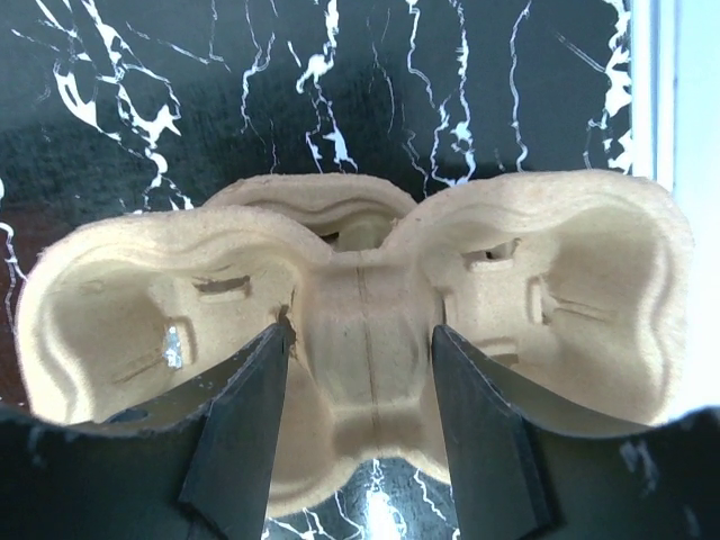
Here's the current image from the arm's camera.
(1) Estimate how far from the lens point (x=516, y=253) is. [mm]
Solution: 172 millimeters.
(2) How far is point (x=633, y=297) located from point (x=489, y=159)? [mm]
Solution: 119 millimeters.
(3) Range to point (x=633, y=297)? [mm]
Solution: 144 millimeters.
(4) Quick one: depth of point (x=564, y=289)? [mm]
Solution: 169 millimeters.
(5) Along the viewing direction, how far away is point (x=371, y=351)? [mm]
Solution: 143 millimeters.
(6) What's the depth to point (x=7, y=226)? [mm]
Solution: 223 millimeters.
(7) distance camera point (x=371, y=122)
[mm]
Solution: 227 millimeters.
